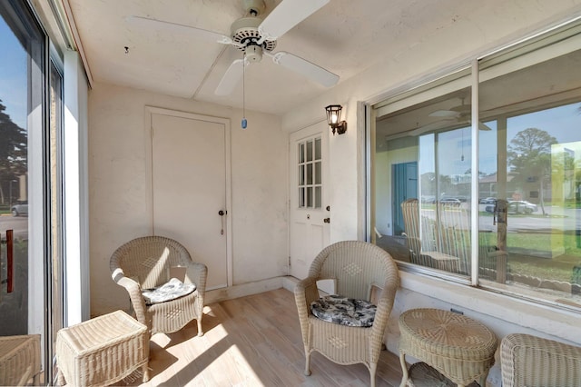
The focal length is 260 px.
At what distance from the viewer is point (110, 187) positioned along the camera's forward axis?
2.69 m

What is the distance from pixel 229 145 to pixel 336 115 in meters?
1.45

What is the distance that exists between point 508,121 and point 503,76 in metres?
0.32

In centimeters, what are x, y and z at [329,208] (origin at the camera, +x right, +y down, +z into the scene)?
(45, 17, 296)

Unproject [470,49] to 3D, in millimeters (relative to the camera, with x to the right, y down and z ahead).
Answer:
(1194, -953, 1703)

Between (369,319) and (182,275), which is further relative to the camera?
(182,275)

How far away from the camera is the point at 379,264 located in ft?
6.95

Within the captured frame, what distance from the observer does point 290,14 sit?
1.14 meters

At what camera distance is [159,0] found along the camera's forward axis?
154 cm

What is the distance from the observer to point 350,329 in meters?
1.76

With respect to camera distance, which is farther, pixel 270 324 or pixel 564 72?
pixel 270 324

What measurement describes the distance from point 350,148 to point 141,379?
8.42 ft

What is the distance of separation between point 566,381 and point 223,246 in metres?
3.02

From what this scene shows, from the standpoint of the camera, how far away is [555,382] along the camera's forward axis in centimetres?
110

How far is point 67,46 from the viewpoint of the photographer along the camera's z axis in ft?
6.23

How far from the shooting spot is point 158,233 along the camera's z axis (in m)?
2.92

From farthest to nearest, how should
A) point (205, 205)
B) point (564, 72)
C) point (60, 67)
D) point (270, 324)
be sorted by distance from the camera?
point (205, 205) > point (270, 324) > point (60, 67) > point (564, 72)

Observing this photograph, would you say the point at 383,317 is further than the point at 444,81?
No

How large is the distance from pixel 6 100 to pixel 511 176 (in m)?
2.94

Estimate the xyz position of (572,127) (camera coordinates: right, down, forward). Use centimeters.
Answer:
(181, -42, 165)

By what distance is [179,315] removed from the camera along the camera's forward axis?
2.26 metres

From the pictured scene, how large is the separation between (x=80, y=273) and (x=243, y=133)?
2.28 m

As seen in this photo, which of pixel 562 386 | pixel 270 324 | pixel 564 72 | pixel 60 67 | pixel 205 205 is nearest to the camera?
pixel 562 386
